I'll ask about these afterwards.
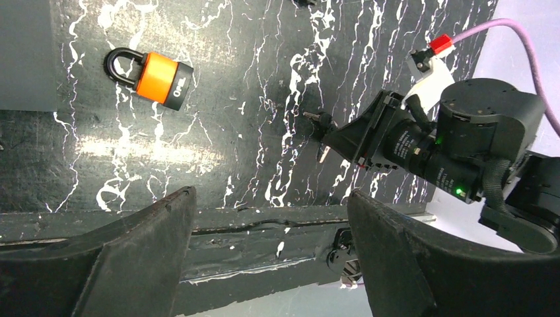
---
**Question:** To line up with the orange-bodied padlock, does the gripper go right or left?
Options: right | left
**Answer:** left

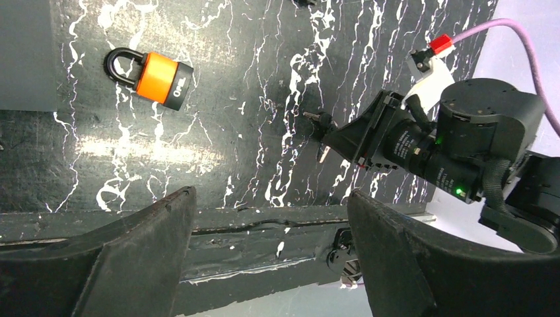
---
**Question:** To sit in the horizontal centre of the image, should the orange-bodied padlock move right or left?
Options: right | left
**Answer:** right

